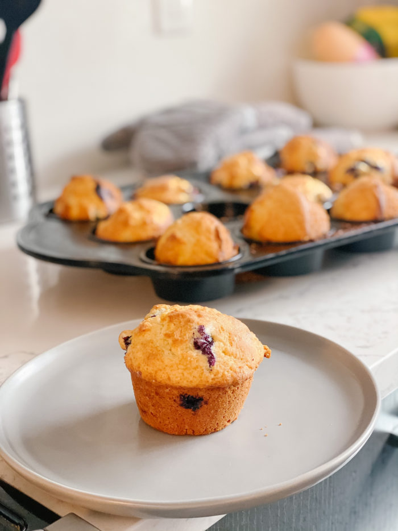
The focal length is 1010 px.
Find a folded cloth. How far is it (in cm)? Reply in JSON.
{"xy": [212, 134], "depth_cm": 119.3}
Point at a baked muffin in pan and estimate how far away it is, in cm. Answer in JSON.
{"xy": [285, 216], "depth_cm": 83.3}
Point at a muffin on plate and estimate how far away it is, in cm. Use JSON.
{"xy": [190, 368], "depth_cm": 61.3}
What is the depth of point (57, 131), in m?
1.249
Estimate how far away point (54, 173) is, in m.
1.269
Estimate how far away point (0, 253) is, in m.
0.970
